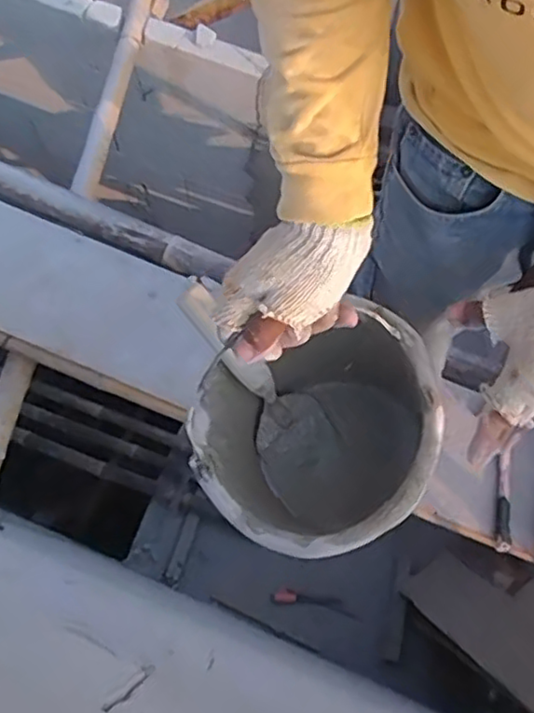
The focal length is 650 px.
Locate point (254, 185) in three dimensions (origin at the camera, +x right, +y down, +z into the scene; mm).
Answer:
(-39, -543, 2008)

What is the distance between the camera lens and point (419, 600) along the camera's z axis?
8.063 ft

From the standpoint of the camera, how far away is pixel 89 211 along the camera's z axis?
4.290 ft

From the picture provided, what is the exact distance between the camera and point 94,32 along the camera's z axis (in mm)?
1678

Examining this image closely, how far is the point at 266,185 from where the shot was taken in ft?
6.419

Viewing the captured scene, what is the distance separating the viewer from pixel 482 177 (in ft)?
1.716

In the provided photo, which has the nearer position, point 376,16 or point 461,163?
point 376,16

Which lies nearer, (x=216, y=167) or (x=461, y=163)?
(x=461, y=163)

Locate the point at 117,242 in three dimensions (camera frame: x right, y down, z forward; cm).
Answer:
(-30.5, -23.7, 132.3)

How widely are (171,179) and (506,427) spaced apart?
74.50 inches

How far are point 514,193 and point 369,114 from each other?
0.594 feet

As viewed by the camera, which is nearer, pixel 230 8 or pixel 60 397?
pixel 230 8

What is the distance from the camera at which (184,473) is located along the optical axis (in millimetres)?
2671

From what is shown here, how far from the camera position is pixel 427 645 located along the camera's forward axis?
2434 millimetres

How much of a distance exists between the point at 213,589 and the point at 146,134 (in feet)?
5.518

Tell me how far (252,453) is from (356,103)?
410 millimetres

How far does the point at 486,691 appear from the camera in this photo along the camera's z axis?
7.660ft

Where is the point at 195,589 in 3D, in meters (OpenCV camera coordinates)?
(-0.267, 0.854, 2.597)

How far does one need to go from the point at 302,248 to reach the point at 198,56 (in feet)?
4.579

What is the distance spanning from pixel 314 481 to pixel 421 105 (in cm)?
39.5

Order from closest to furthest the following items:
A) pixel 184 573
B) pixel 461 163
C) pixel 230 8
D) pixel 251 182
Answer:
pixel 461 163 < pixel 230 8 < pixel 251 182 < pixel 184 573

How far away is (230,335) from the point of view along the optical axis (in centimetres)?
48.0

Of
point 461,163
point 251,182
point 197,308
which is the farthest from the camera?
point 251,182
